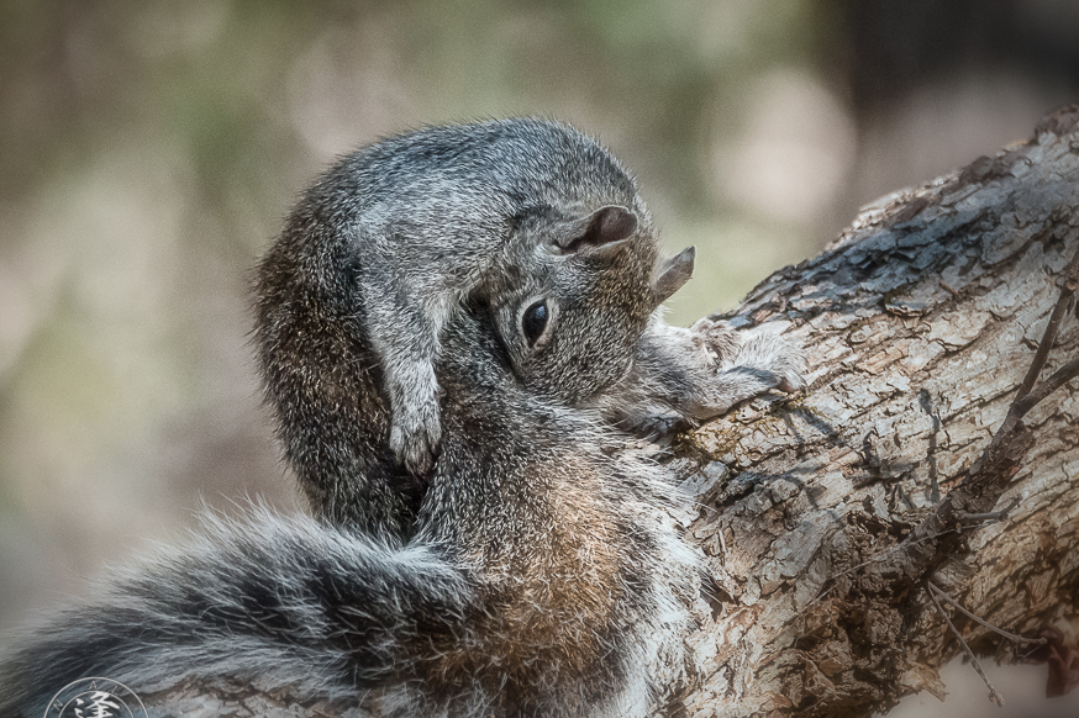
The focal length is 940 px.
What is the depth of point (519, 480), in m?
0.249
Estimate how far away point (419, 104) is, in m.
0.276
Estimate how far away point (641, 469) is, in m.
0.269
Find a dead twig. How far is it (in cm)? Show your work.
Position in the image: (968, 650)
Edges: (926, 584), (1003, 706)
Size in the image = √((1003 - 926)² + (706 - 584)²) = 144 px
Physical size ≈ 3.8 cm
Distance from the camera = focal length · physical size / size in the image = 940 · 3.8 / 144 = 24.8 cm
